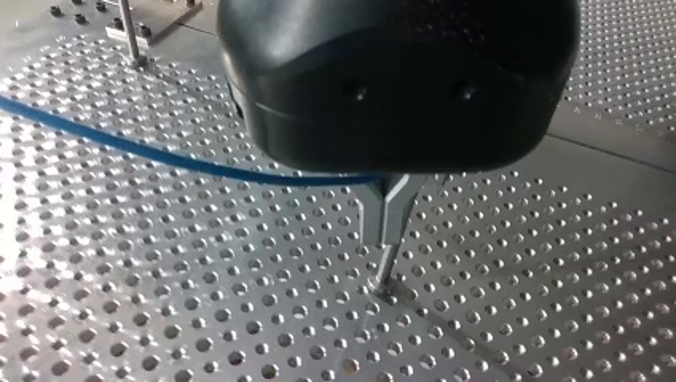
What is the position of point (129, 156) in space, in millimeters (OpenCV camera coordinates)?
(-159, -34, 365)

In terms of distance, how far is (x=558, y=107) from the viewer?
477mm

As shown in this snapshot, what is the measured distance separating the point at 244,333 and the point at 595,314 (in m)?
0.222

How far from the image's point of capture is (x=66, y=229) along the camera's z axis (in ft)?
1.026

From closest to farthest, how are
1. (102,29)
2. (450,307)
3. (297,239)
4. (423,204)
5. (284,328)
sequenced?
(284,328) → (450,307) → (297,239) → (423,204) → (102,29)

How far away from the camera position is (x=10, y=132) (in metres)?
0.367

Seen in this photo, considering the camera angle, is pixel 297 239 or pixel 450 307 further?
pixel 297 239

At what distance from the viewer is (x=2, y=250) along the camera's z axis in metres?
0.296

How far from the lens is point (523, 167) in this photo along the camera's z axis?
408mm

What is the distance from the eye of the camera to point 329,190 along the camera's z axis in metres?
0.364

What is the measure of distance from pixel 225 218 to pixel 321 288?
8.5cm

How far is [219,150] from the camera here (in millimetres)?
380

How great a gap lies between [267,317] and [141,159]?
165 millimetres

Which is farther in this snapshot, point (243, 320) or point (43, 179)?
point (43, 179)

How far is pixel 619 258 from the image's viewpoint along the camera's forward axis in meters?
0.351

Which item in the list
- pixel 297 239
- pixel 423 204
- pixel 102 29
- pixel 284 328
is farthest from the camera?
pixel 102 29

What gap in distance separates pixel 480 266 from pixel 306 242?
12.0 centimetres

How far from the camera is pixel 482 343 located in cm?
29.0

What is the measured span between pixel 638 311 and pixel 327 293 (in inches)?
8.09

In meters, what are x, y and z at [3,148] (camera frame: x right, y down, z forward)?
(-0.247, -0.039, 0.355)

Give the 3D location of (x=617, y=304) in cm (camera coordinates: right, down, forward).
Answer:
(18.3, 6.9, 32.4)

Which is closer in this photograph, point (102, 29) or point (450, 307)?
point (450, 307)

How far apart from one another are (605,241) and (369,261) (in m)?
0.181
